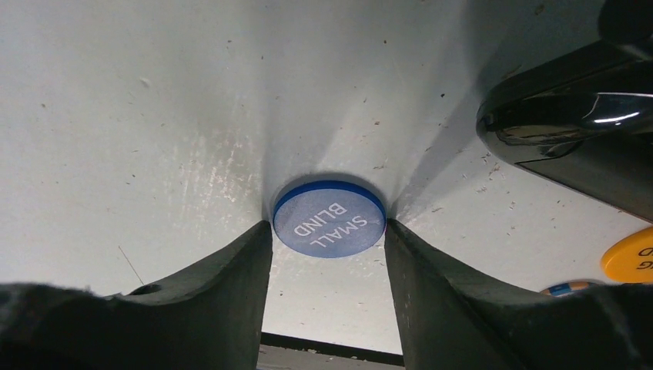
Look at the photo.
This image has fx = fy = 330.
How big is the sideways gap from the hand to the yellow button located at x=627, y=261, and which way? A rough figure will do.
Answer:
right: 15 cm
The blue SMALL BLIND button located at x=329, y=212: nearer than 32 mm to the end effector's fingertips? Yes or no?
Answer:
yes
